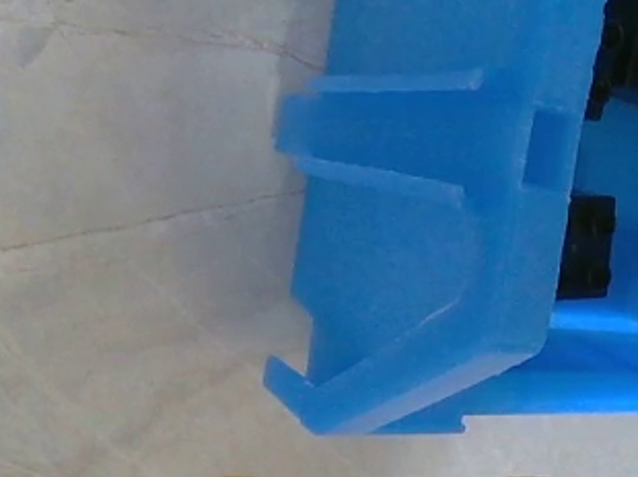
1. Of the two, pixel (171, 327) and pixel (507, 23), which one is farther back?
pixel (171, 327)
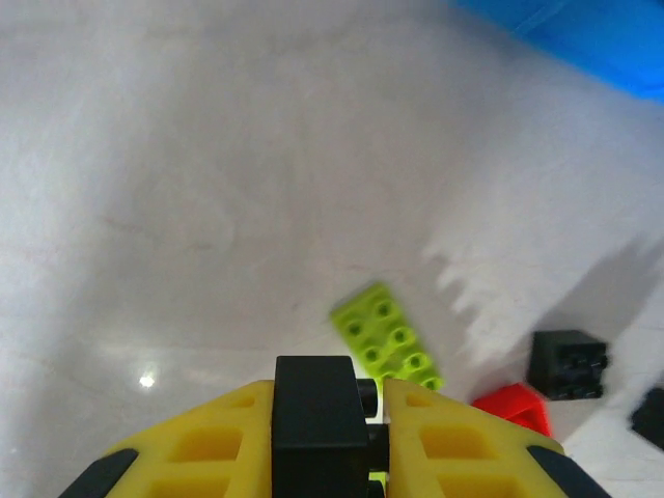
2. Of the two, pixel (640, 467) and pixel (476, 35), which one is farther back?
pixel (640, 467)
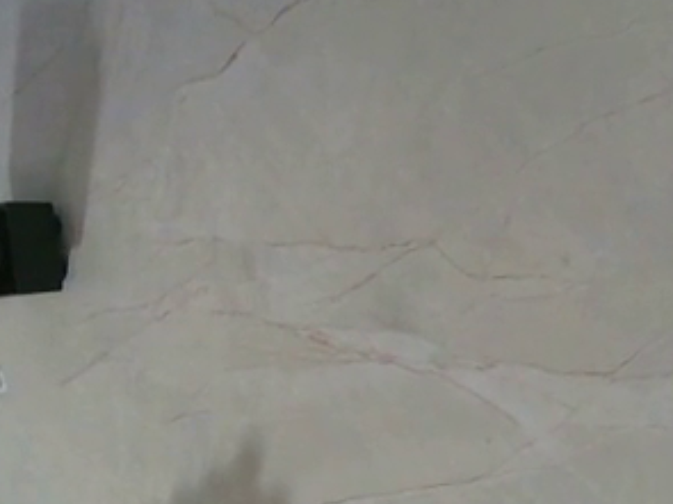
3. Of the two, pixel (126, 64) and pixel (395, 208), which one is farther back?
pixel (126, 64)
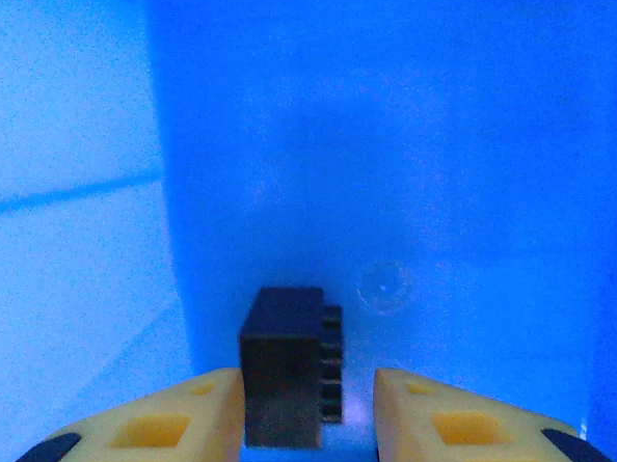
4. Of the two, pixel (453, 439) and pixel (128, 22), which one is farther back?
pixel (128, 22)
